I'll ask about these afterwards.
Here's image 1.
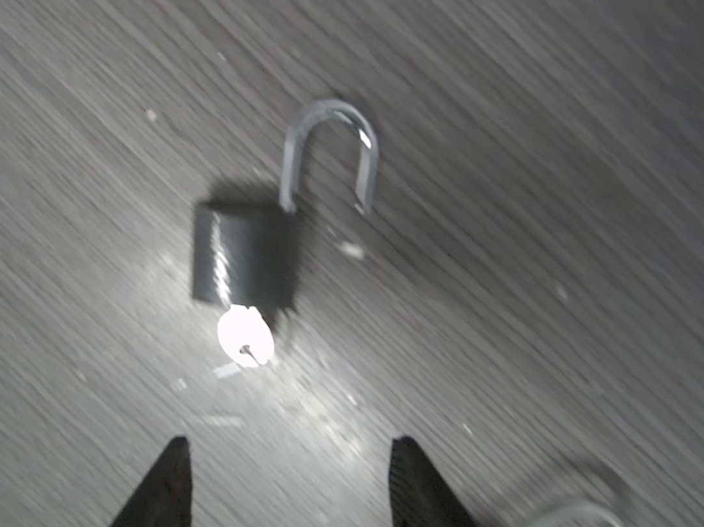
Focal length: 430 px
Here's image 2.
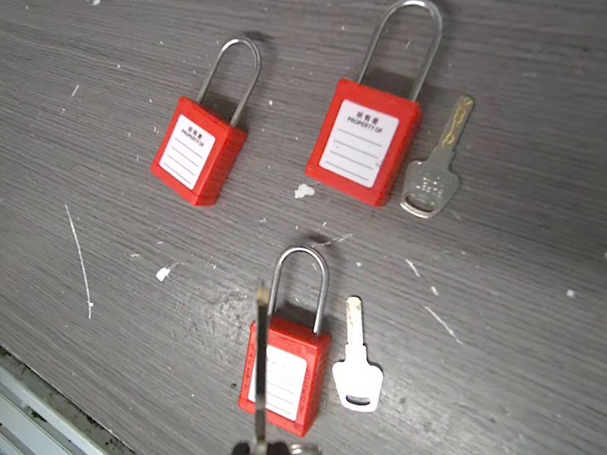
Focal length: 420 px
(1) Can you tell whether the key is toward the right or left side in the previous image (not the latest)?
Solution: left
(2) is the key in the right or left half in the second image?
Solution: right
